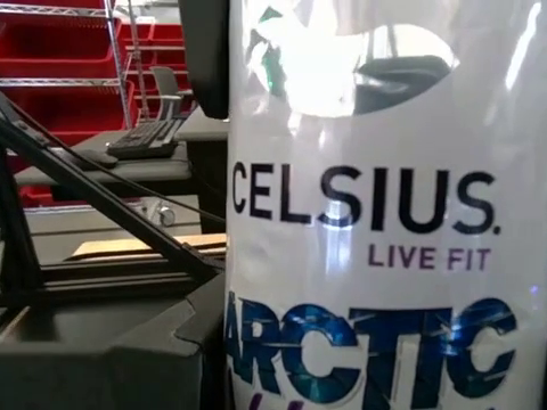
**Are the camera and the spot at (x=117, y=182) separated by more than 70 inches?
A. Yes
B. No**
B.

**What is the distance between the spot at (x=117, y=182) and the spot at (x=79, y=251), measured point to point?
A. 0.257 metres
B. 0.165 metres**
A.

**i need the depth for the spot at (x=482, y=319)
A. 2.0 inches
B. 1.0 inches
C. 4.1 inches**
A.

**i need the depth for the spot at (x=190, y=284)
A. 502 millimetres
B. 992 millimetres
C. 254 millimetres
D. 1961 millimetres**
A.

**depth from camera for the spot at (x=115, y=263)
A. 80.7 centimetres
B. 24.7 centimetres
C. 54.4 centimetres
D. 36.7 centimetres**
C.

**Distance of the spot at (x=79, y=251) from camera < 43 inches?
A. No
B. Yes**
B.

